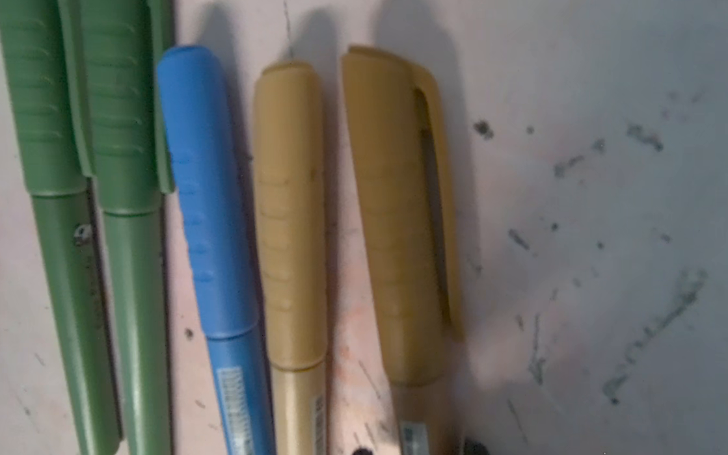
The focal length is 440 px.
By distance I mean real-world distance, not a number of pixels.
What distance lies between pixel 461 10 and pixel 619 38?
2.7 cm

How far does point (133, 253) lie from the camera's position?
0.117 meters

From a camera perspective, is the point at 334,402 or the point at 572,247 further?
the point at 334,402

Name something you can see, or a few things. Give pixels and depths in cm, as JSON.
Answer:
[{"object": "table", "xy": [725, 82], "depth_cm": 6.0}, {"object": "end brown pen", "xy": [406, 216], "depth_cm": 7.7}]

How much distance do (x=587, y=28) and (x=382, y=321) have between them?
0.196 ft

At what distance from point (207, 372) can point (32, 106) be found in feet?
0.252

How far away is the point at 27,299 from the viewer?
0.160m

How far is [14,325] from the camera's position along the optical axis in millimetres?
168

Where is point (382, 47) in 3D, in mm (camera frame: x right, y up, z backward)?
(4, 32, -84)

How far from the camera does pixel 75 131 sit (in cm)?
12.4

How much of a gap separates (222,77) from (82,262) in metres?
0.071

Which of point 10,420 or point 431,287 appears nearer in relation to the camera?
point 431,287

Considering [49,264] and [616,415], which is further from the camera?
[49,264]

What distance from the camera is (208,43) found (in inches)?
4.06

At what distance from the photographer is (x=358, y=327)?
0.334 feet

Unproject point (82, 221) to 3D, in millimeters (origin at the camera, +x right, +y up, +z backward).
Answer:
(-76, 2, -130)

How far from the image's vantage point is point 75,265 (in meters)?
0.132

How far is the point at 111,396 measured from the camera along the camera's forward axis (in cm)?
14.6
